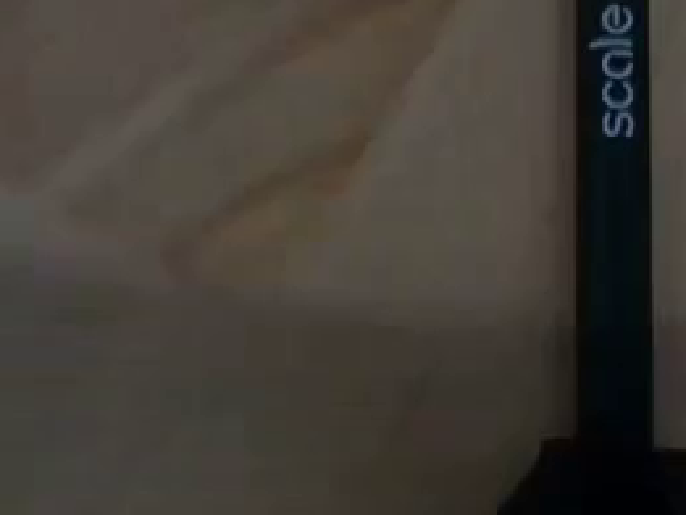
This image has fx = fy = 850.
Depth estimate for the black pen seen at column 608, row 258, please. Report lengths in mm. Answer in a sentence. The black pen seen at column 608, row 258 appears at a camera distance of 85mm.
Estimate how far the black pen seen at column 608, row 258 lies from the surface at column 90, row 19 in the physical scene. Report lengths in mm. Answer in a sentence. The vector from the surface at column 90, row 19 to the black pen seen at column 608, row 258 has a length of 59mm.
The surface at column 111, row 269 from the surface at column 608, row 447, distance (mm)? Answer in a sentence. The straight-line distance between the surface at column 111, row 269 and the surface at column 608, row 447 is 53mm.
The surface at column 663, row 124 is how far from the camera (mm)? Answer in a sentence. The surface at column 663, row 124 sits 87mm from the camera.
